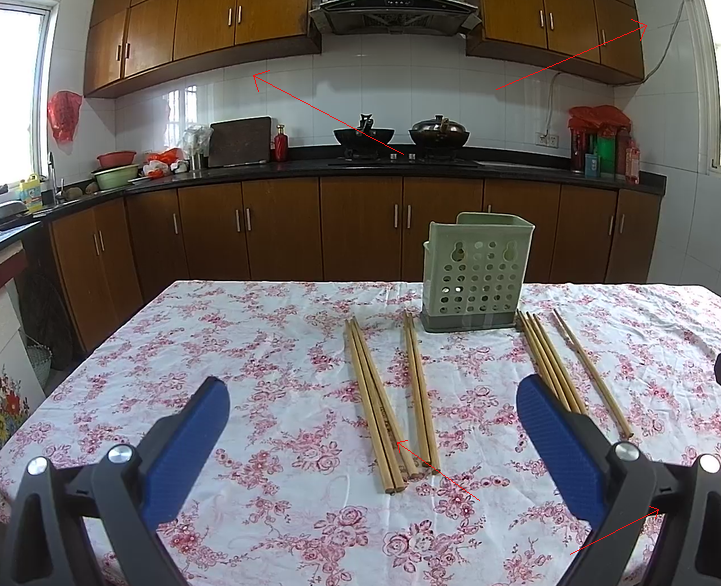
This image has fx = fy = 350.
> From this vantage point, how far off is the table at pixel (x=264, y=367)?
14.9 inches
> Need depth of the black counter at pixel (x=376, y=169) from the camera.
59.2 inches
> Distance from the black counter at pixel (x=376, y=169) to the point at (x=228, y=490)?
58.0 inches
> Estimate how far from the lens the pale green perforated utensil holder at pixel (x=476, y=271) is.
16.4 inches
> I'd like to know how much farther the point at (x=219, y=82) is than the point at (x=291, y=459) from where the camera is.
63.2 inches
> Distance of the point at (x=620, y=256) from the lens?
62.1 inches
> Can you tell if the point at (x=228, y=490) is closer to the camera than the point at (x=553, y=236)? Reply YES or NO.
YES
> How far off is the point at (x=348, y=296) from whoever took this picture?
21.8 inches
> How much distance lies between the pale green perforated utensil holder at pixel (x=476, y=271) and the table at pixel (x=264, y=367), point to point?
11.0 inches
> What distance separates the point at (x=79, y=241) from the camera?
50.3 inches
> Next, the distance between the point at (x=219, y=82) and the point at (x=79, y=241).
53.3 inches
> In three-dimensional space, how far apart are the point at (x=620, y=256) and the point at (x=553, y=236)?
19.8 inches
